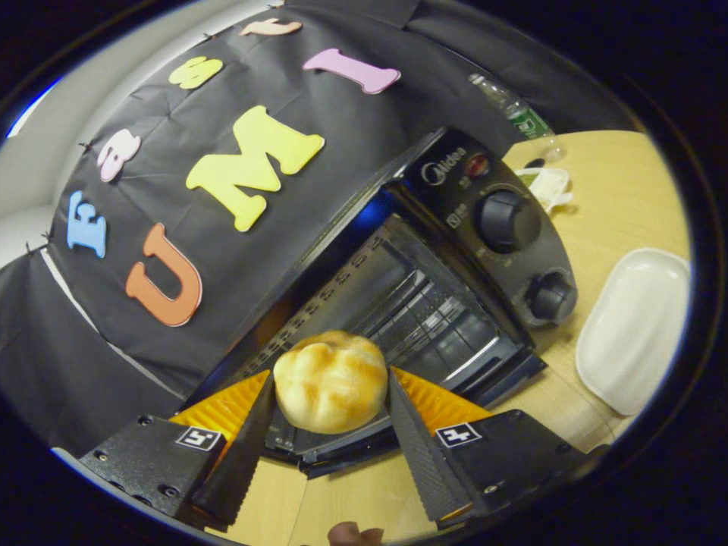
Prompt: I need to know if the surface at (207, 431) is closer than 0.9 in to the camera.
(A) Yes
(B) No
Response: B

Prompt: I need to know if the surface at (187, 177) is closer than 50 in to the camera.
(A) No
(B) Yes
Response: B

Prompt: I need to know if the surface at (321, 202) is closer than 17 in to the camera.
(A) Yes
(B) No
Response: B

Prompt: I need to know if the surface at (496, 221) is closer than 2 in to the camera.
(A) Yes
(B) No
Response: B

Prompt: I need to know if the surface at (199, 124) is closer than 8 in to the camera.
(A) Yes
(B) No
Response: B

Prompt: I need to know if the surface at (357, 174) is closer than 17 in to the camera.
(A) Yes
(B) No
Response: B

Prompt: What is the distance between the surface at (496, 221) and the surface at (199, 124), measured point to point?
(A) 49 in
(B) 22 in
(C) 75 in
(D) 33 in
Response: D

